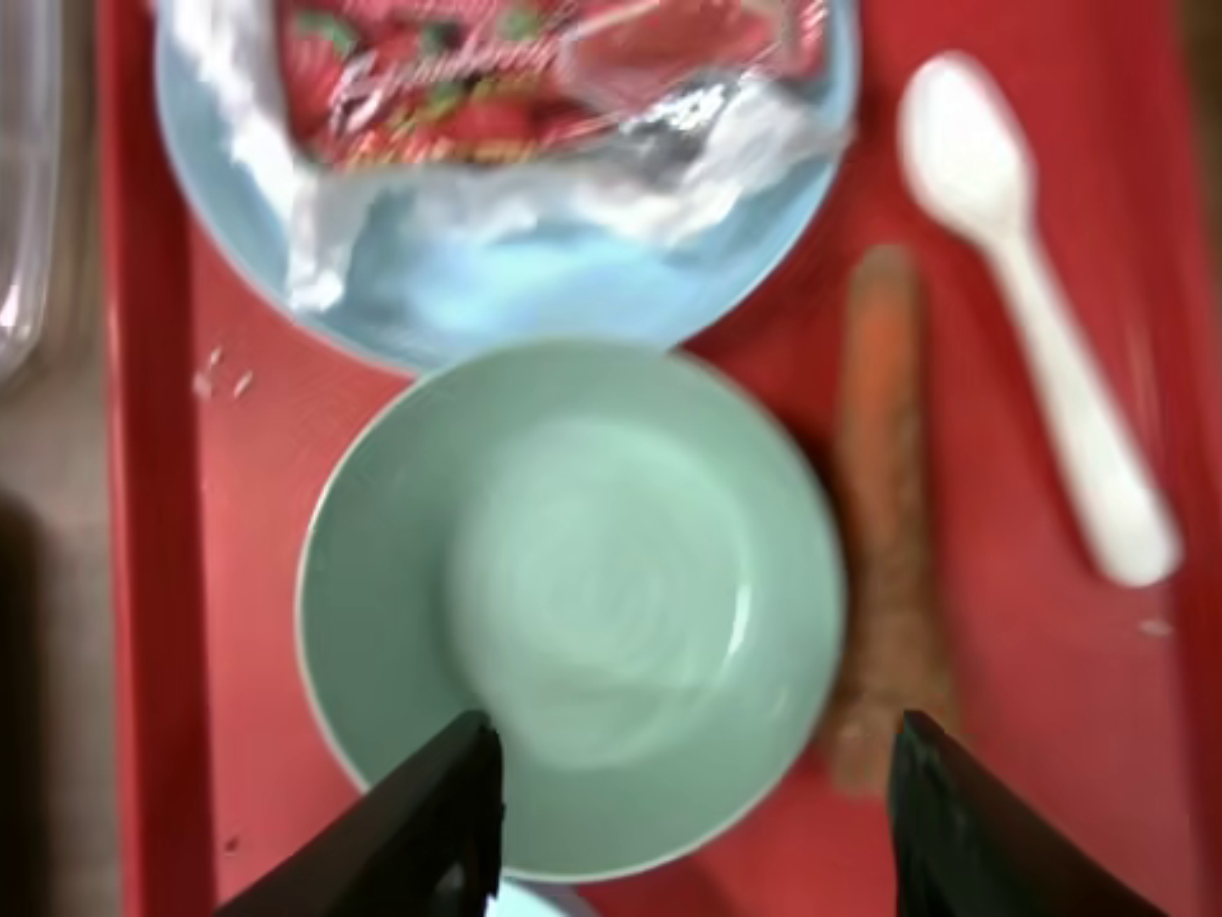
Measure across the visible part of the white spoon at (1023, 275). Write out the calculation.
Real size ≈ 16.0 cm
Edges: (921, 70), (1170, 572)
Apparent size = √((1170 − 921)² + (572 − 70)²) = 560 px
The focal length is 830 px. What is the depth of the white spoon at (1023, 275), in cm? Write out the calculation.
Distance from the camera = focal length × real size / apparent size = 830 × 16.0 / 560 = 23.7 cm
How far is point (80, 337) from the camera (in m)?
0.231
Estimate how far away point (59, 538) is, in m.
0.226
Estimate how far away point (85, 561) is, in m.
0.226
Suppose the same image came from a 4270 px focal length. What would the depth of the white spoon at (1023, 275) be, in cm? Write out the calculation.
Distance from the camera = focal length × real size / apparent size = 4270 × 16.0 / 560 = 122.0 cm
